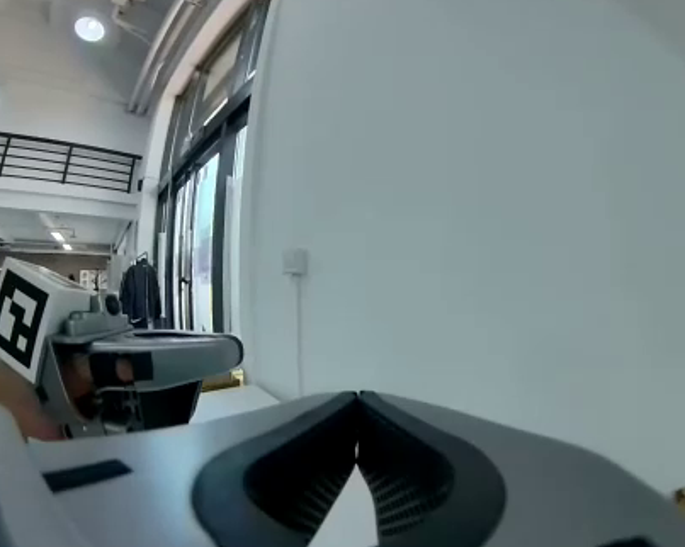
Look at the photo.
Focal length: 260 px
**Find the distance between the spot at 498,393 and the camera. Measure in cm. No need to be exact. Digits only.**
44

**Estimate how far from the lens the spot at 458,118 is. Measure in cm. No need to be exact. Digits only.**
49

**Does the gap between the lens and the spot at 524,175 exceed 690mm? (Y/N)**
N

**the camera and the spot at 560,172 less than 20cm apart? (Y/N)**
N

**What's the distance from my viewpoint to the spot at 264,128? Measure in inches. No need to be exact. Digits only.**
40

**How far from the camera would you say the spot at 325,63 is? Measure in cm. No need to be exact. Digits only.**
78

